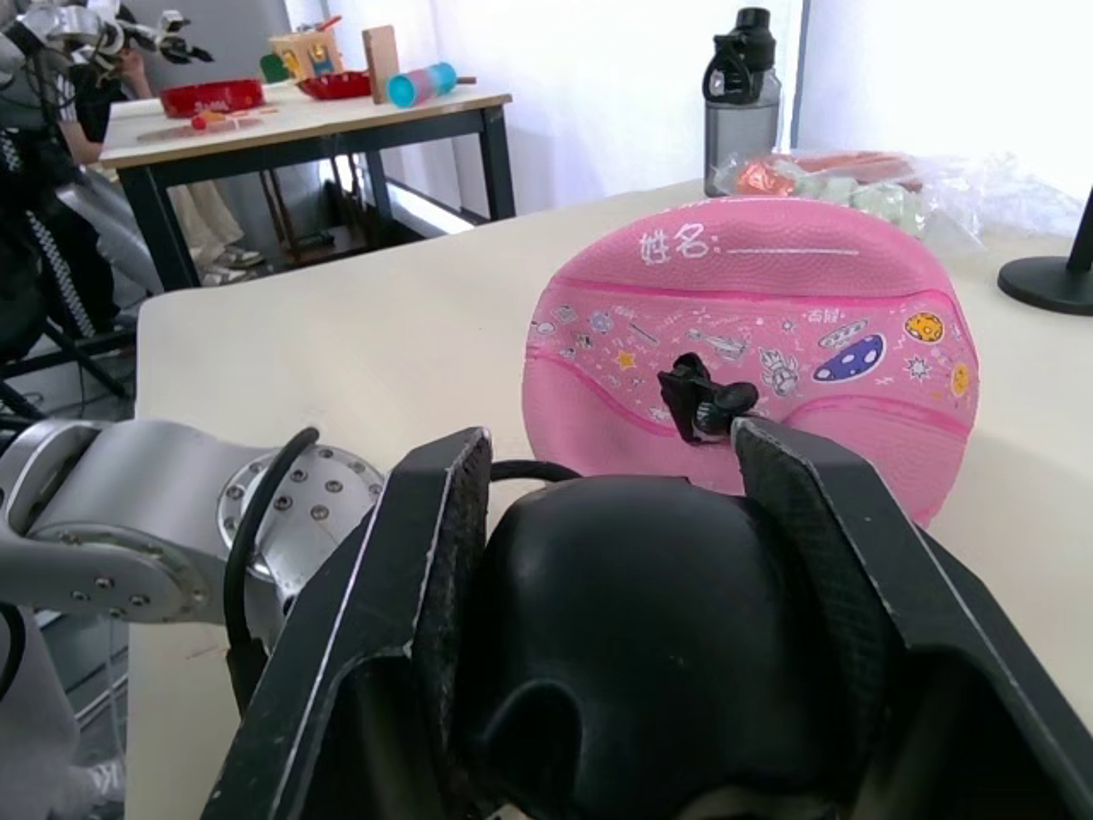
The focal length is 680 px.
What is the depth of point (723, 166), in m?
0.755
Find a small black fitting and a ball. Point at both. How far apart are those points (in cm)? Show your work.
Small black fitting: pixel (704, 402), depth ~ 23.0 cm
Ball: pixel (752, 351), depth ~ 25.4 cm
Gap in the image plane ~ 3.1 cm
Depth gap = 25.4 - 23.0 = 2.4 cm
Total distance = sqrt(gap in the image plane**2 + depth gap**2) = sqrt(3.1**2 + 2.4**2) = 3.9 cm
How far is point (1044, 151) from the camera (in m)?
0.613
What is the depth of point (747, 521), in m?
0.076
